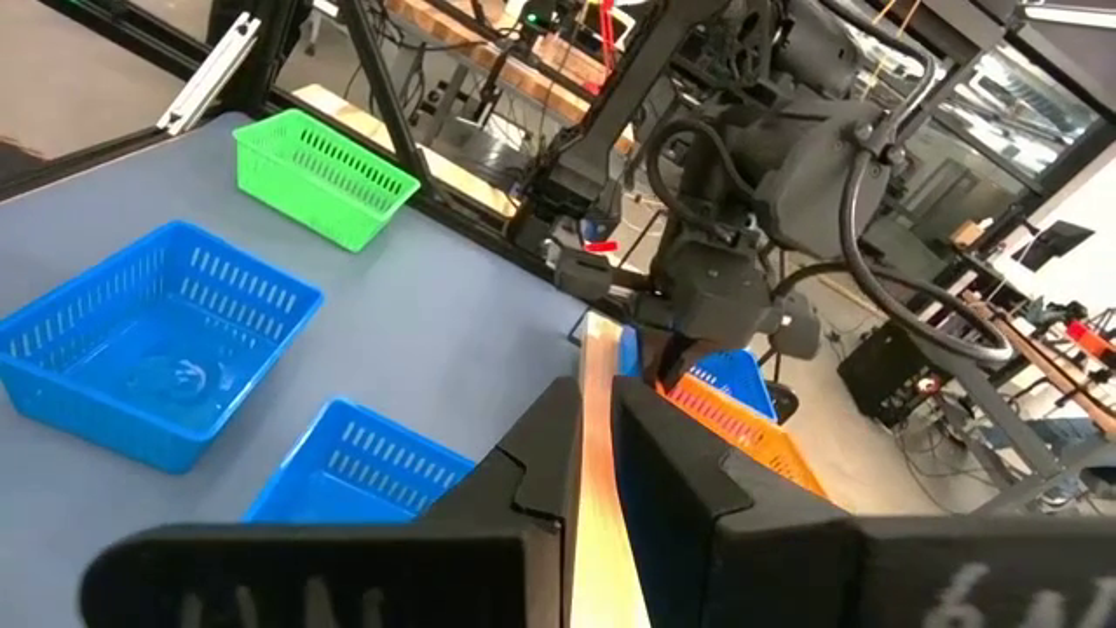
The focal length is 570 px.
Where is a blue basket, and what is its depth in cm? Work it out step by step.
Pixel: (136, 354)
Edge pixels: (68, 430), (219, 238)
Span in the image = √((219 - 68)² + (430 - 238)²) = 244 px
Actual span ≈ 14.9 cm
Depth = focal length · actual span / span in the image = 570 · 14.9 / 244 = 34.8 cm
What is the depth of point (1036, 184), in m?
4.289
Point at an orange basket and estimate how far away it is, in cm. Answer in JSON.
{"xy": [729, 419], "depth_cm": 50.4}
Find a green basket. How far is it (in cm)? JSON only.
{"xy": [361, 180], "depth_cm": 61.0}
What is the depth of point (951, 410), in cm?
328.5
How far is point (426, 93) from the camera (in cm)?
260.3
